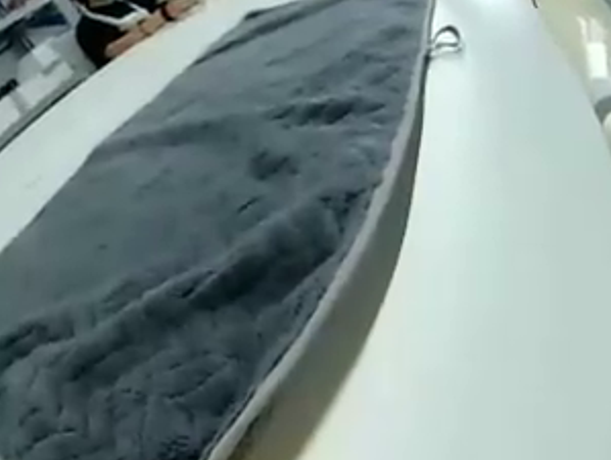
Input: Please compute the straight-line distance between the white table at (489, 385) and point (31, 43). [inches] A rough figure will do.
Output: 131 in
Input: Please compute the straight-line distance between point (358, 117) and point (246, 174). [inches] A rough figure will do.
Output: 3 in
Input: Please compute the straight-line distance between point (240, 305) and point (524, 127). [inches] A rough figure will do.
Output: 7 in
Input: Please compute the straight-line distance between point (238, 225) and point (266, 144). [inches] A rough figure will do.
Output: 3 in
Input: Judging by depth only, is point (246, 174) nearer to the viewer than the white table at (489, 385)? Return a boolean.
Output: false
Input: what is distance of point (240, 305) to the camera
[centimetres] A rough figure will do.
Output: 17 cm
